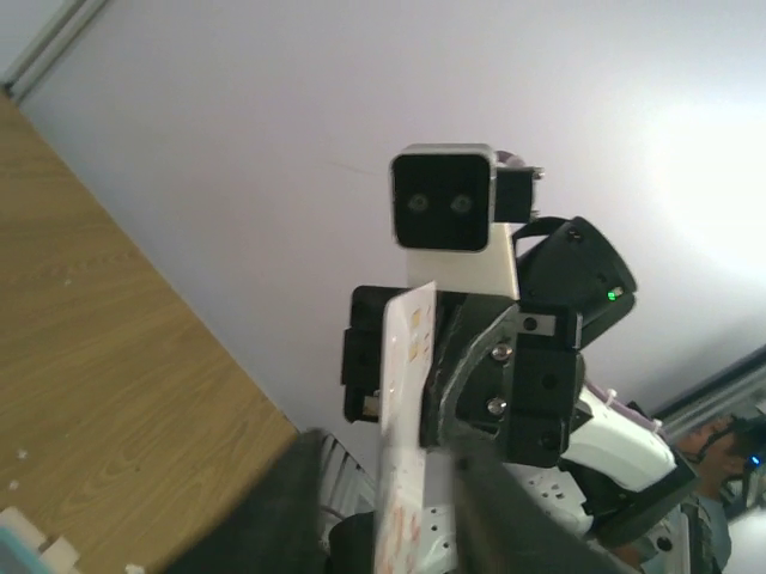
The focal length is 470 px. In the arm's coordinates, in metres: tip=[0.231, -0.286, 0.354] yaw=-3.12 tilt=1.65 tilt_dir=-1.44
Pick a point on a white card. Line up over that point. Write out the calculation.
White card: pixel (408, 323)
Going straight down, the gripper lands at: (384, 460)
Error right in the picture ~ -0.014 m (measured in the arm's xy plane; from this camera angle, the point appears right of the landing spot)
Error up in the picture ~ 0.020 m
Picture right, in the arm's axes = (cos(yaw), sin(yaw)) = (cos(-3.12), sin(-3.12)) = (-1.000, -0.022)
Picture up, in the arm's axes = (-sin(yaw), cos(yaw)) = (0.022, -1.000)
Move = error right * picture right + error up * picture up = -0.014 * (-1.000, -0.022) + 0.020 * (0.022, -1.000) = (0.014, -0.020) m
Target = tip + move = (0.231, -0.286) + (0.014, -0.020) = (0.245, -0.306) m
Distance to move = sqrt(0.014**2 + (-0.020)**2) = 0.024 m
Lined up to begin with (within 0.02 m)? 0.024 >= 0.02, so no
